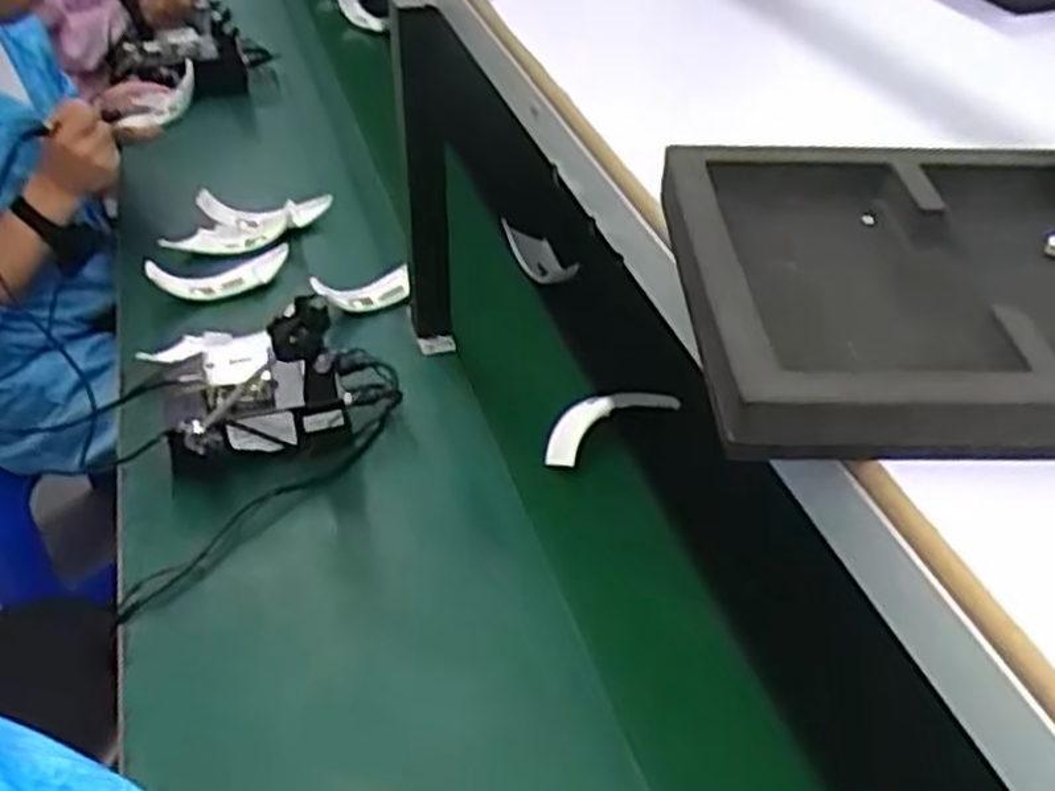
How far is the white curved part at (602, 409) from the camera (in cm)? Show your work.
Edges: (544, 465), (670, 395)
Physical size ≈ 15.8 cm
Size in pixels = √((670 − 544)² + (465 − 395)²) = 144 px
Focal length ≈ 980 px
Depth = focal length × physical size / size in pixels = 980 × 15.8 / 144 = 107.5 cm
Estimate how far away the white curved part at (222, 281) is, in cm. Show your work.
Edges: (145, 276), (287, 259)
Physical size ≈ 18.6 cm
Size in pixels = √((287 − 145)² + (276 − 259)²) = 143 px
Depth = focal length × physical size / size in pixels = 980 × 18.6 / 143 = 127.5 cm
